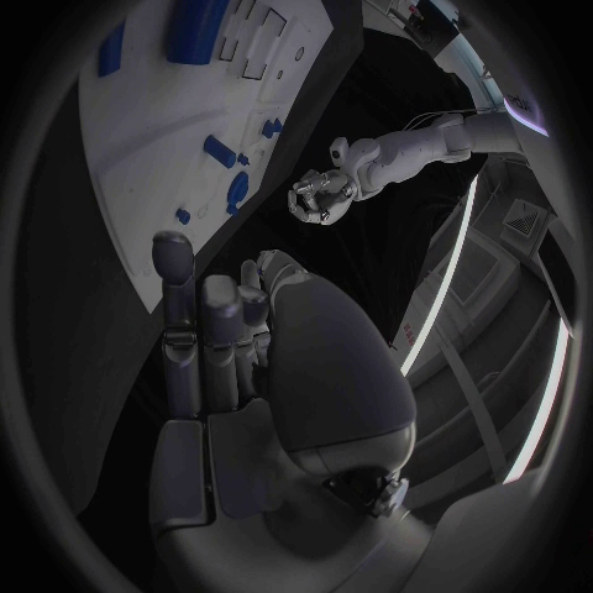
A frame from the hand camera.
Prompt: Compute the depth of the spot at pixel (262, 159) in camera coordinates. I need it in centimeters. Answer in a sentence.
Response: From the viewpoint of this photo, the spot at pixel (262, 159) is 34.4 cm away.

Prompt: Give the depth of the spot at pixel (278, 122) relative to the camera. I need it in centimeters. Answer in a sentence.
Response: The camera sees the spot at pixel (278, 122) at a depth of 25.6 cm.

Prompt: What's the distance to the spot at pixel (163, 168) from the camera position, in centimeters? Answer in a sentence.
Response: Measured from the camera, the spot at pixel (163, 168) is 10.4 cm away.

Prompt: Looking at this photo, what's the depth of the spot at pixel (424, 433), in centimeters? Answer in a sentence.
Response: The camera is separated from the spot at pixel (424, 433) by 158.0 cm.

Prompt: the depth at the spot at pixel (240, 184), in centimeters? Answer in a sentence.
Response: The distance from the camera to the spot at pixel (240, 184) comes out to 28.5 cm.

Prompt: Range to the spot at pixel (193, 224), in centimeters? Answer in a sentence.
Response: The distance between the lens and the spot at pixel (193, 224) is 22.2 cm.

